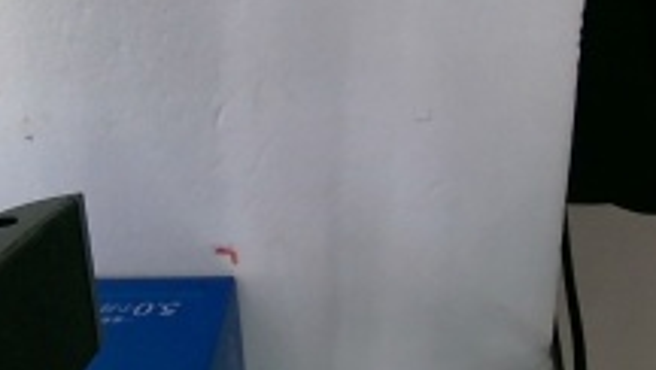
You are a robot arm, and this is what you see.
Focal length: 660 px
Query: What's the depth to the spot at pixel <332, 113>, in centimetres? Tell me briefly.
Result: It's roughly 26.9 centimetres from the lens.
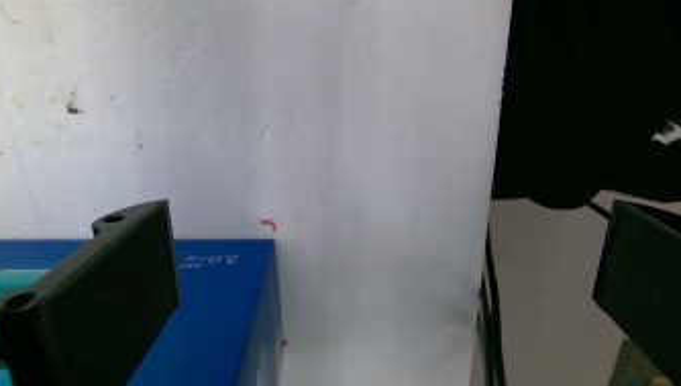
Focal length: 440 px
Query: What's the depth to the spot at pixel <280, 101>, in centimetres? Tell me briefly.
Result: It's roughly 26.8 centimetres from the lens.
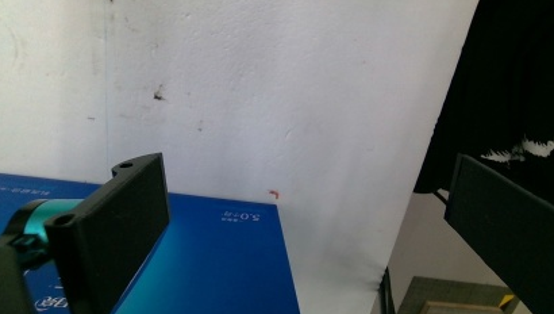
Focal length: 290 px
Query: What's the depth to the spot at pixel <215, 299>, in centimetres? Tell me briefly.
Result: It's roughly 17.0 centimetres from the lens.
